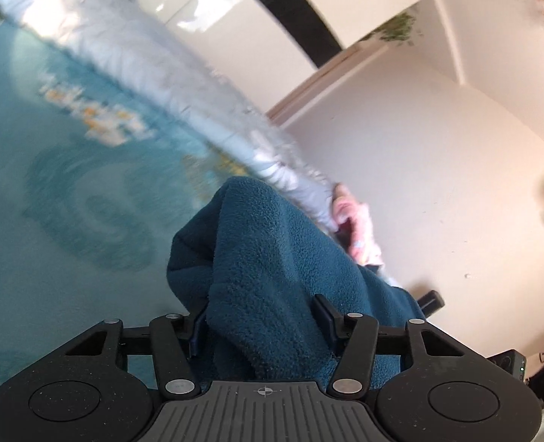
Question: Is pixel x=292, y=129 farther from the camera than pixel x=366, y=157, or is it the other way around?
Answer: Pixel x=292, y=129.

Question: Compute the norm of the vector from pixel x=420, y=107 to pixel x=455, y=50. Use cm.
Answer: 78 centimetres.

Question: Which of the teal fleece garment @ x=268, y=252 and pixel x=407, y=67 is at the front, depth-wise?
Answer: The teal fleece garment @ x=268, y=252.

Question: Find the green floral bedspread. Give the pixel, then the depth in cm.
Answer: x=60, y=150, 24 centimetres

